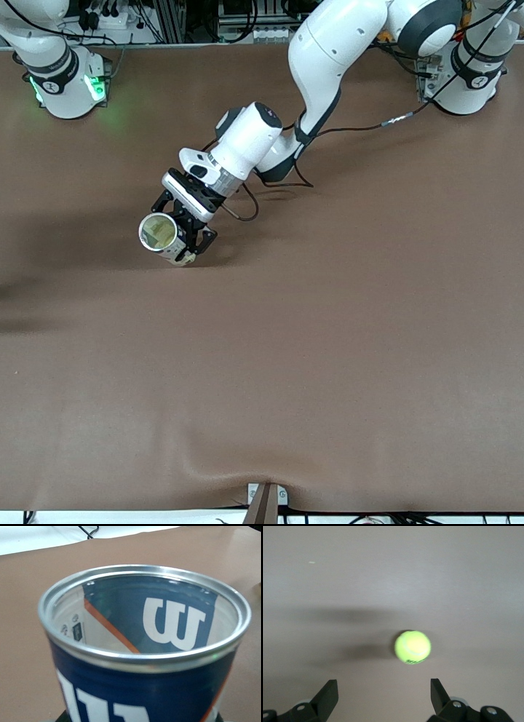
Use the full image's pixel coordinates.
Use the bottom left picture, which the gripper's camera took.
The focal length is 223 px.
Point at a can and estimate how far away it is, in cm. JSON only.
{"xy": [145, 661], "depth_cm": 7.0}
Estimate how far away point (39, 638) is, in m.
0.33
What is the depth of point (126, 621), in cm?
14.1
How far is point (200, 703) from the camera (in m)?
0.09
